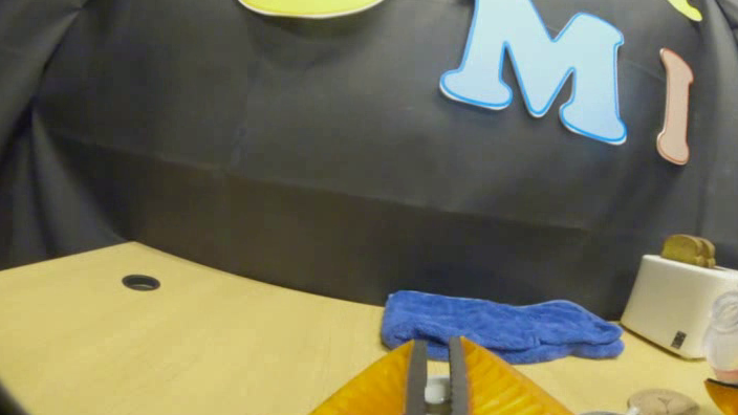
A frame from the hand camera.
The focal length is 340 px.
Q: Camera-to-spot at pixel (x=428, y=142) range?
A: Roughly 51.8 cm.
Q: Camera-to-spot at pixel (x=179, y=302) range?
A: Roughly 39.2 cm.
Q: Camera-to-spot at pixel (x=495, y=60) range?
A: Roughly 50.6 cm.
